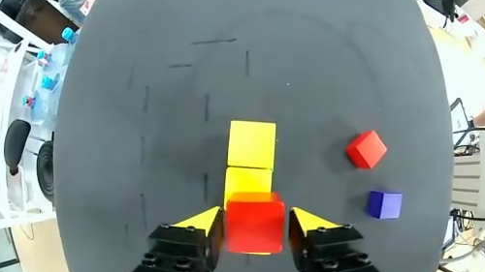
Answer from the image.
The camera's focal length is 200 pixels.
A person stands opposite the camera, facing it. Is 'reach right from the red cube at pixel 253,215' the right advice for getting the purple cube at pixel 385,203?
No.
Would a gripper nudging the purple cube at pixel 385,203 straight to the image's closest side edge push it right or left?
Right.
A rangefinder aimed at the purple cube at pixel 385,203 accidentally measured the red cube at pixel 253,215 instead. Is the resulting reading for the purple cube at pixel 385,203 too high or too low?
Too low.
If a cord tied at the lens exactly reached the purple cube at pixel 385,203, would it be too short for the red cube at pixel 253,215?
No.
